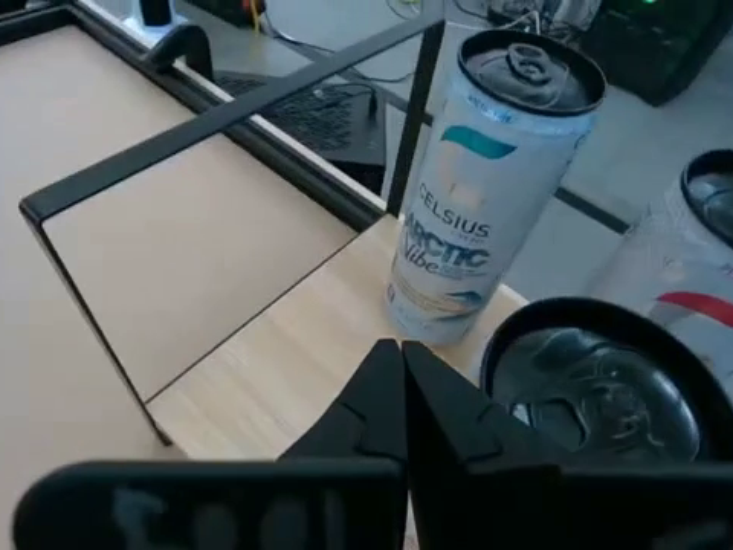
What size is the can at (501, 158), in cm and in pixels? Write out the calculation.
Actual size: about 15.1 cm
Edges: (438, 342), (543, 37)
Size in the image = sqrt((543 - 438)^2 + (342 - 37)^2) = 323 px
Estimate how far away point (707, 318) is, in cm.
14.6
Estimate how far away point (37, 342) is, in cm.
30.5
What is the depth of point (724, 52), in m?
1.99
